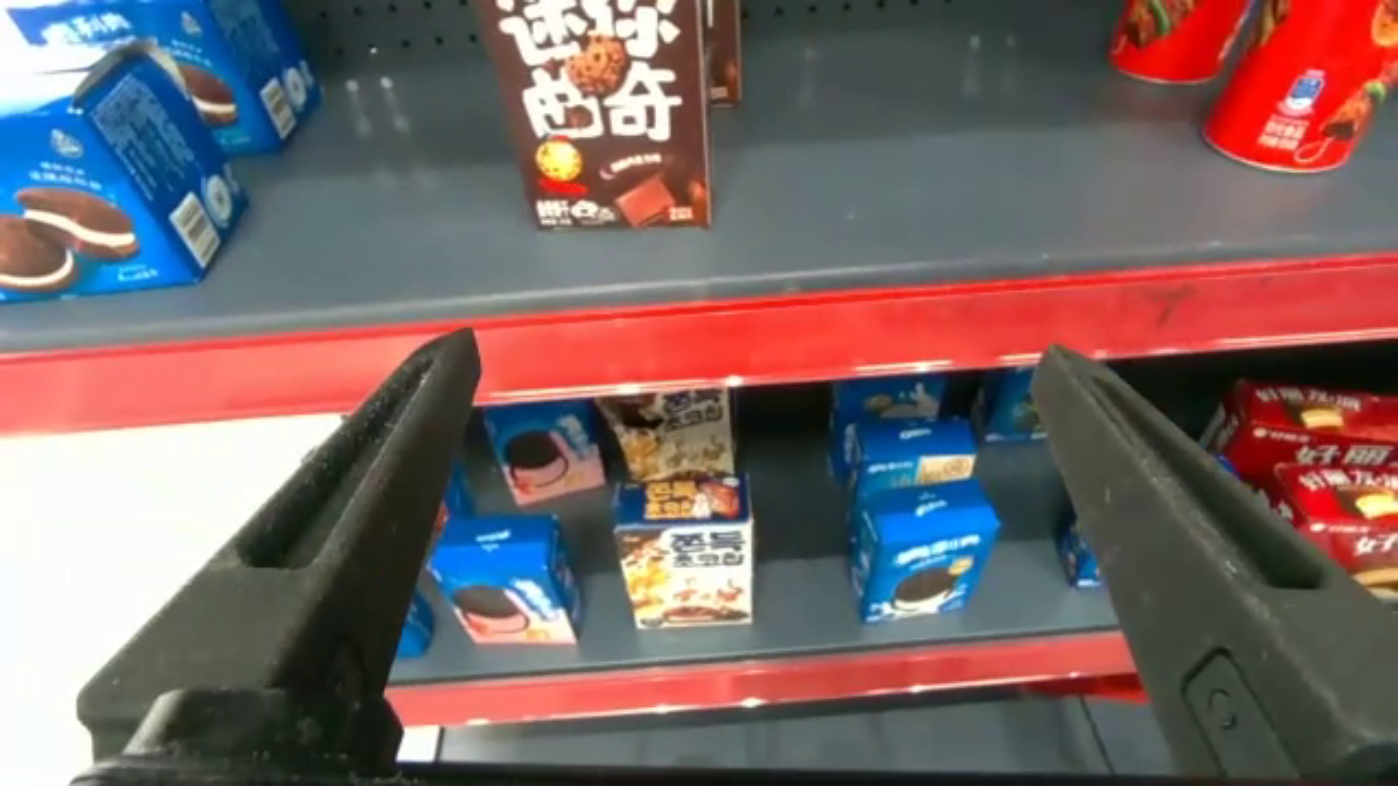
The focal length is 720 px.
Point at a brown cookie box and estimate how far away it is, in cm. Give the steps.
Pixel: (599, 64)
Edges: (507, 114), (706, 111)
Size in pixels = sqrt((706 - 507)^2 + (114 - 111)^2) = 199 px
Actual size: about 8.9 cm
Depth = focal length * actual size / size in pixels = 720 * 8.9 / 199 = 32.2 cm
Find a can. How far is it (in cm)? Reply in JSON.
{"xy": [1171, 40], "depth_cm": 43.2}
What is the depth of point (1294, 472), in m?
0.63
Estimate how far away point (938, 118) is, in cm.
43.2
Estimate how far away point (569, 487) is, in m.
0.77
